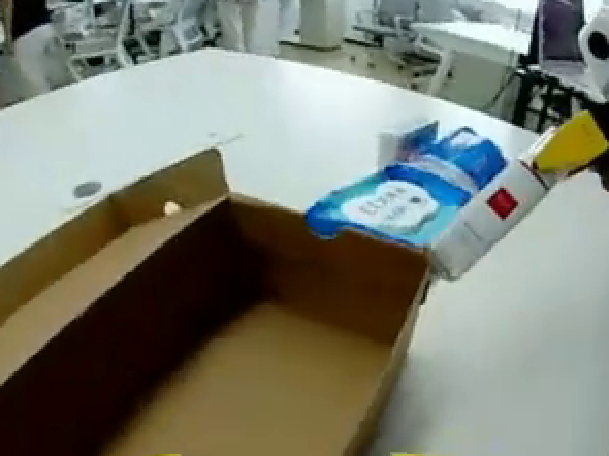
- more remote of the white counter at pixel (x=27, y=201) and pixel (x=48, y=27): Pixel (x=48, y=27).
- farther of pixel (x=93, y=294) and the open shoe box at pixel (x=155, y=362): The open shoe box at pixel (x=155, y=362).
- sensor-to-pixel (x=525, y=401) distance: 27.5 cm.
- pixel (x=467, y=145) range from camera: 50.2 cm.
- estimated depth of pixel (x=550, y=341): 32.6 cm.
- pixel (x=122, y=452) depth from viewpoint: 22.9 cm.
